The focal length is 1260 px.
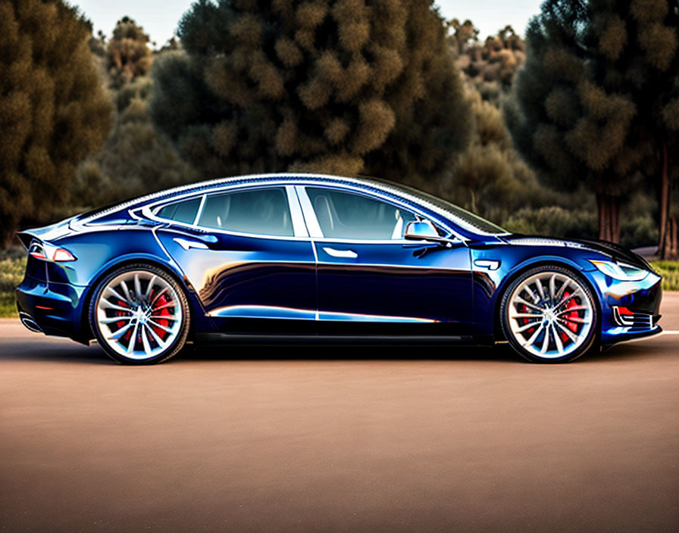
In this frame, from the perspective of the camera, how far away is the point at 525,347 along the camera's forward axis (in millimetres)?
9992

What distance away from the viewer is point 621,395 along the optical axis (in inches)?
335

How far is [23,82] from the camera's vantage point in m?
41.7

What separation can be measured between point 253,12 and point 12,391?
32.5 m

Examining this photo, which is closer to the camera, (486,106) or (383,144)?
(383,144)

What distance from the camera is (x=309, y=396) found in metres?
8.53

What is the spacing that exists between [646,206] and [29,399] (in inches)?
1627

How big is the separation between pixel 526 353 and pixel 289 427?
10.5 ft

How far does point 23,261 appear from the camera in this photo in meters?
27.0

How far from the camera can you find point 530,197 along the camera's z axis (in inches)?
2064

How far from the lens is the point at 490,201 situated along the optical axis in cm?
5225

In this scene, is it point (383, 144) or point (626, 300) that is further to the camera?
point (383, 144)

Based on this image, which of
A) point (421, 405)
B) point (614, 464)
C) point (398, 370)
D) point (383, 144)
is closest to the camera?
point (614, 464)

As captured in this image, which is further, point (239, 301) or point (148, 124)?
point (148, 124)

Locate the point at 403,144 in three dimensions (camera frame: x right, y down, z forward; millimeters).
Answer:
(2148, -4106, 42250)

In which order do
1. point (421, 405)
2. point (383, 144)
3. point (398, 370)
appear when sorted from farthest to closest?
point (383, 144)
point (398, 370)
point (421, 405)

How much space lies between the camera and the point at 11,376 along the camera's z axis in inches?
381

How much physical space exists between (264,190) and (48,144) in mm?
33868

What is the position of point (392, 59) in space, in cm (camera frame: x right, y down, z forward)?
(161, -634, 3853)

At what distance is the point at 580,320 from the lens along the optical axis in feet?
32.7

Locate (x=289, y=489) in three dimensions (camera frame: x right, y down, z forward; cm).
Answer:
(-23, 103, 579)

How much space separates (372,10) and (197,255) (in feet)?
98.8

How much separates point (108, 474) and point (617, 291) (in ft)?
16.9
